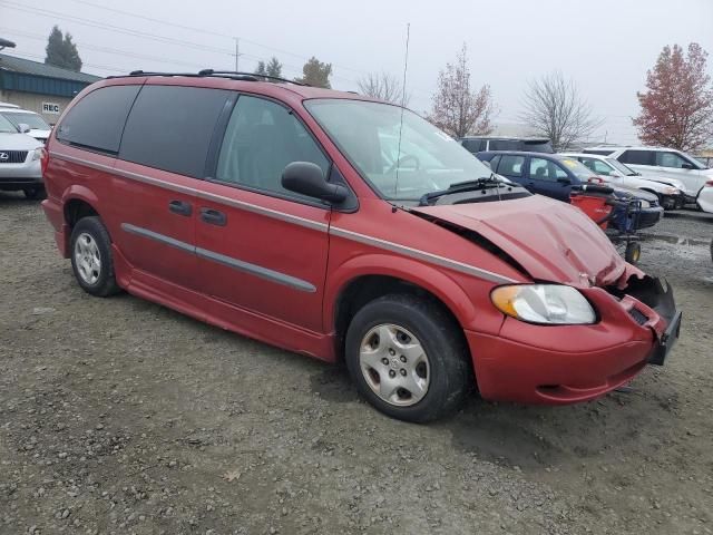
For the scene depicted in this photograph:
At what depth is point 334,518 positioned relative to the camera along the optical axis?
2307 mm

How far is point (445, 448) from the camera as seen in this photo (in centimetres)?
280

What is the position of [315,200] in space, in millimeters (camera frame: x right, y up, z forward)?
(-230, 381, 3199)

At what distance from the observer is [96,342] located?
3836mm

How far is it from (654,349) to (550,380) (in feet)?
2.09

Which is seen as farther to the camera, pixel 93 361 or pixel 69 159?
pixel 69 159

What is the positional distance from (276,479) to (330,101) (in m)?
2.32

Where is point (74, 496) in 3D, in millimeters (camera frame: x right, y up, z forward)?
(-1172, -950, 2352)

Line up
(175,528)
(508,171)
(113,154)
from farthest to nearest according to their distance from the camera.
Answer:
(508,171) → (113,154) → (175,528)

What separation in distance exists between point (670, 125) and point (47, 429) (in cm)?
3208

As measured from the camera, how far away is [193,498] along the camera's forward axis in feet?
7.79

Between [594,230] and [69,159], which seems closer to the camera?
[594,230]

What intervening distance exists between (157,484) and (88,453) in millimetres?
436

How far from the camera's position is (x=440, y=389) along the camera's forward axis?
9.19 feet

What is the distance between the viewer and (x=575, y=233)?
3.22 m

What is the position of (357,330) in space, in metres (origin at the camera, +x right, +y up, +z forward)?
(0.00, -0.34, 3.08)

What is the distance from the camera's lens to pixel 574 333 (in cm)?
257

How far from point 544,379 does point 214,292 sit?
217cm

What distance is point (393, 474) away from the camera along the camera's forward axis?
8.52 feet

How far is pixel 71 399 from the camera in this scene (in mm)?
3094

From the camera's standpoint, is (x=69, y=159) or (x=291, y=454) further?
(x=69, y=159)

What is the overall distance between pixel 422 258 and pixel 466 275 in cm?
24

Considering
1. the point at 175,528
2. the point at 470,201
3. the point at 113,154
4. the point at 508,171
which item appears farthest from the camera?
the point at 508,171
